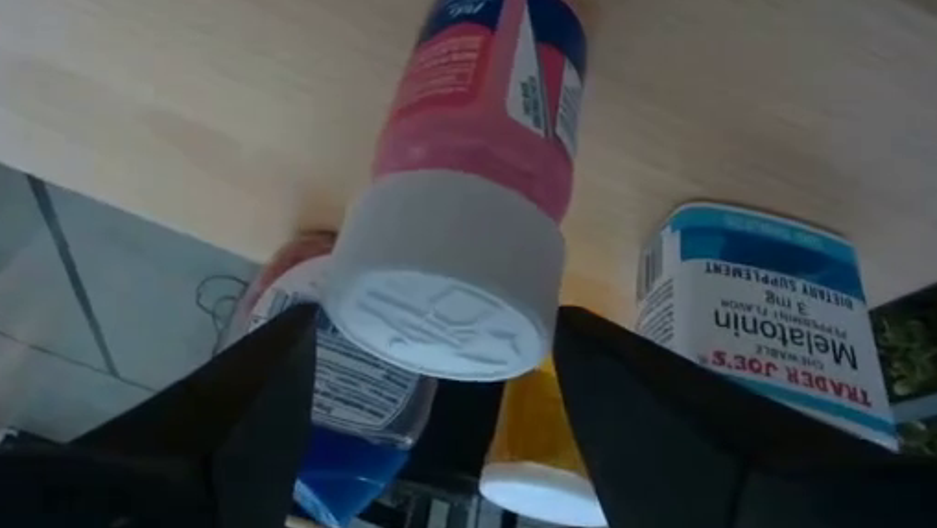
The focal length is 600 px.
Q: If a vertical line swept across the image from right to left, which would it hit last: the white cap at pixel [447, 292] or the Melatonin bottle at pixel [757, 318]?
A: the white cap
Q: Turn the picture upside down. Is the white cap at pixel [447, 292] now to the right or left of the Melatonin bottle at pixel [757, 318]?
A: right
